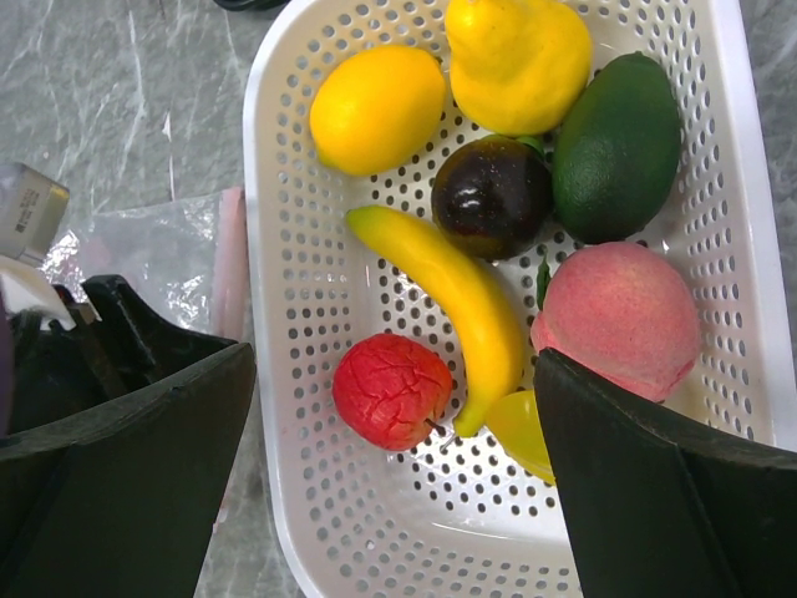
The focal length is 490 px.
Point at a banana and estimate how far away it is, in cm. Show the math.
Pixel: (405, 239)
Opposite edges: (402, 213), (499, 399)
Size in the image = sqrt((499 - 402)**2 + (399 - 213)**2) = 210 px
Actual size ~ 12.4 cm
Depth = focal length * actual size / size in the image = 490 * 12.4 / 210 = 28.9 cm
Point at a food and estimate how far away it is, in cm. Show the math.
Pixel: (377, 109)
Opposite edges: (311, 131), (445, 87)
Size in the image = sqrt((445 - 311)**2 + (131 - 87)**2) = 141 px
Actual size ~ 8.3 cm
Depth = focal length * actual size / size in the image = 490 * 8.3 / 141 = 28.8 cm
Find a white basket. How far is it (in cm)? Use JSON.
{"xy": [419, 522], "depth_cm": 31.6}
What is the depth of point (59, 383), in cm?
23.0
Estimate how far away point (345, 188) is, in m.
0.334
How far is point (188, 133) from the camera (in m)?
0.419
